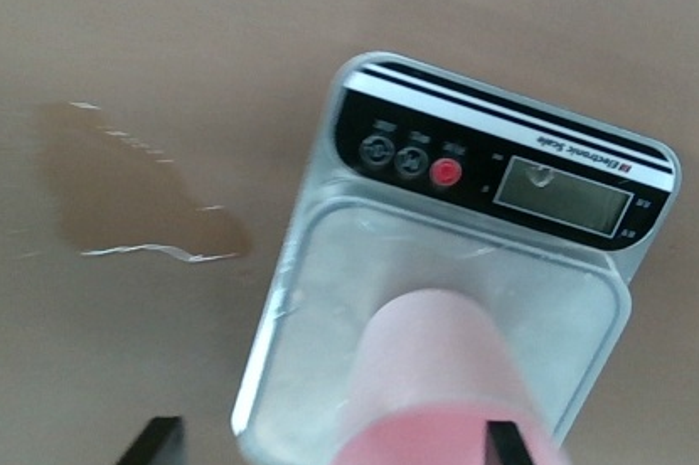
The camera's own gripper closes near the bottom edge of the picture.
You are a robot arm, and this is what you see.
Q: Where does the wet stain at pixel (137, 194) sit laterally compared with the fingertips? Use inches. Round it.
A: 4 in to the left
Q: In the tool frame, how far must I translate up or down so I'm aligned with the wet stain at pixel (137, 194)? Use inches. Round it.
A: 2 in up
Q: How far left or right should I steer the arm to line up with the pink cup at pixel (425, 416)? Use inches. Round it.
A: 1 in to the right
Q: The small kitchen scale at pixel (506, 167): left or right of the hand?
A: Right
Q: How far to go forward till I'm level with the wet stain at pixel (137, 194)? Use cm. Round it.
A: 13 cm
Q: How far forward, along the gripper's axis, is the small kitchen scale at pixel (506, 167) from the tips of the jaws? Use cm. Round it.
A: 9 cm
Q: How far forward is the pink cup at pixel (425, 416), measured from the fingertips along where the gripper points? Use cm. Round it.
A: 4 cm
